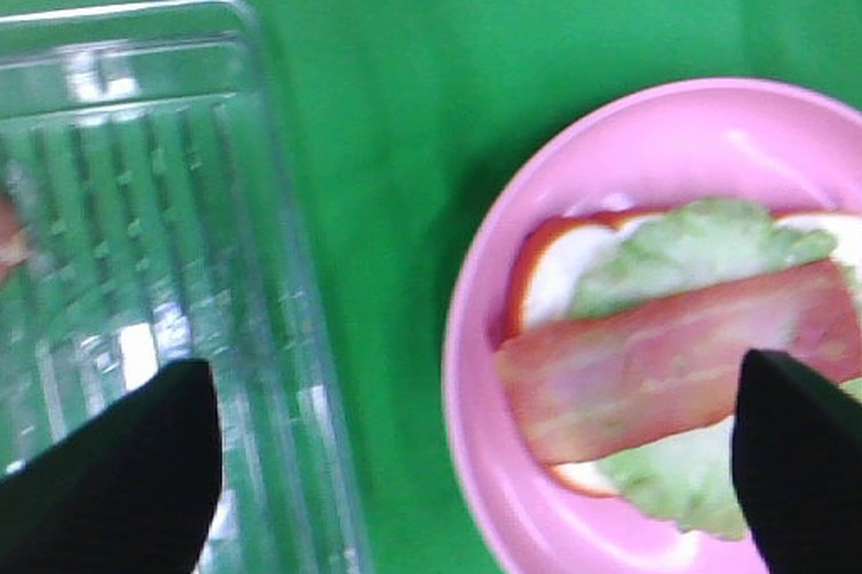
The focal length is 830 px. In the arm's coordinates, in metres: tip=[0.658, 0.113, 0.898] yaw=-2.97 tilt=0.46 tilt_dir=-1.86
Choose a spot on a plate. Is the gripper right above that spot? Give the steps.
Plate: pixel (603, 569)
Where the gripper would land: (358, 307)
Offset right in the image ≈ 0.085 m
Offset up in the image ≈ -0.088 m
Image right, in the arm's axes = (cos(yaw), sin(yaw)) = (cos(-2.97), sin(-2.97)) = (-0.985, -0.171)
Image up, in the arm's axes = (-sin(yaw), cos(yaw)) = (0.171, -0.985)
Move = offset right · image right + offset up · image up = 0.085 · (-0.985, -0.171) + (-0.088) · (0.171, -0.985) = (-0.099, 0.072) m
Goal = tip + move = (0.658, 0.113) + (-0.099, 0.072) = (0.559, 0.185) m
Length of the move = √((-0.099)² + 0.072²) = 0.122 m
Lined up (within 0.02 m)? 0.122 ≥ 0.02, so no
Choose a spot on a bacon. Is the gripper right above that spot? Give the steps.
Bacon: pixel (596, 387)
Where the gripper would land: (358, 307)
Offset right in the image ≈ 0.073 m
Offset up in the image ≈ -0.023 m
Image right, in the arm's axes = (cos(yaw), sin(yaw)) = (cos(-2.97), sin(-2.97)) = (-0.985, -0.171)
Image up, in the arm's axes = (-sin(yaw), cos(yaw)) = (0.171, -0.985)
Move = offset right · image right + offset up · image up = 0.073 · (-0.985, -0.171) + (-0.023) · (0.171, -0.985) = (-0.076, 0.010) m
Goal = tip + move = (0.658, 0.113) + (-0.076, 0.010) = (0.582, 0.123) m
Length of the move = √((-0.076)² + 0.010²) = 0.077 m
Lined up (within 0.02 m)? 0.077 ≥ 0.02, so no
